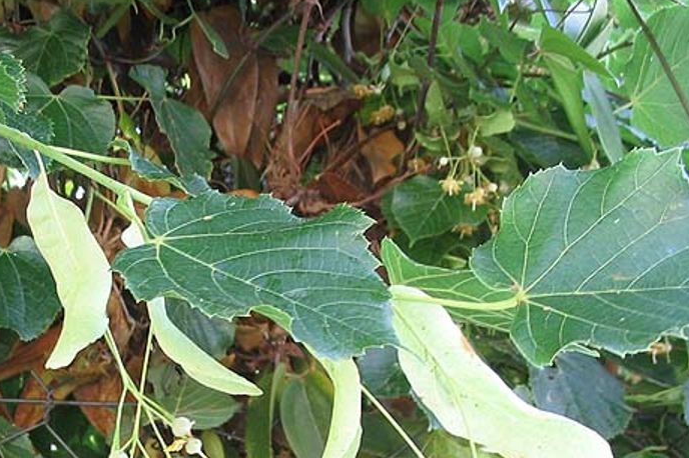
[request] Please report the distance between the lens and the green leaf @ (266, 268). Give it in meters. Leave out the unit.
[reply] 0.512
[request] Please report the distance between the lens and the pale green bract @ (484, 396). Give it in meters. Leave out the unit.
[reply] 0.531
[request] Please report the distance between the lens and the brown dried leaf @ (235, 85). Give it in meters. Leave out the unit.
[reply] 0.807
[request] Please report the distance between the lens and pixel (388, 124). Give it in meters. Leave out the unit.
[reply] 0.838
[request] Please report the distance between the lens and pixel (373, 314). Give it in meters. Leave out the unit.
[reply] 0.504
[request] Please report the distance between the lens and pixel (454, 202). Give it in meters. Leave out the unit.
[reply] 0.797
